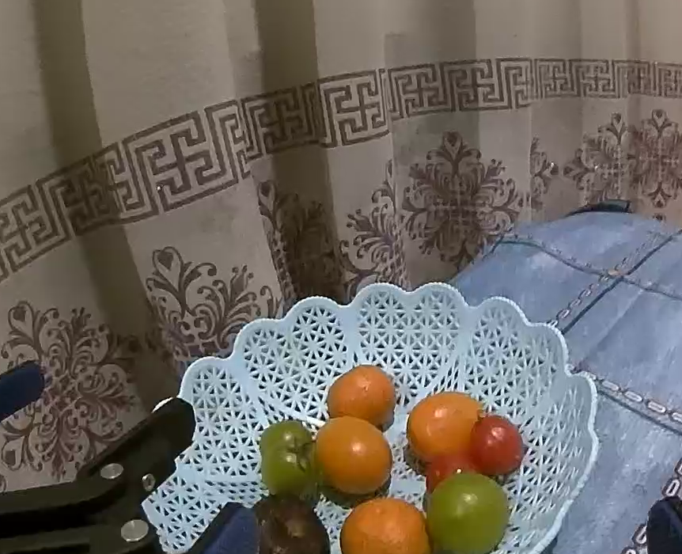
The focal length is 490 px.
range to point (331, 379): 29.9 centimeters.
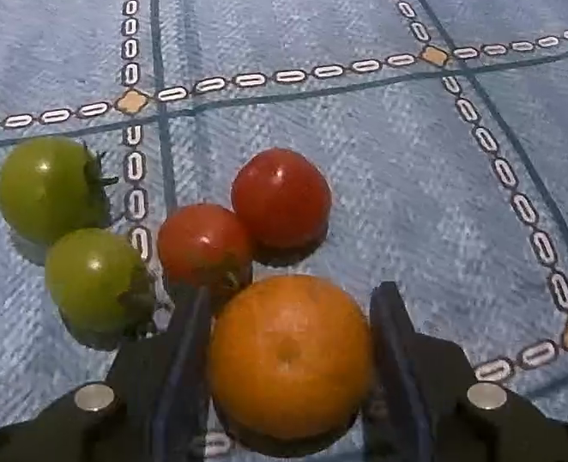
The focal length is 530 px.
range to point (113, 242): 13.6 centimeters.
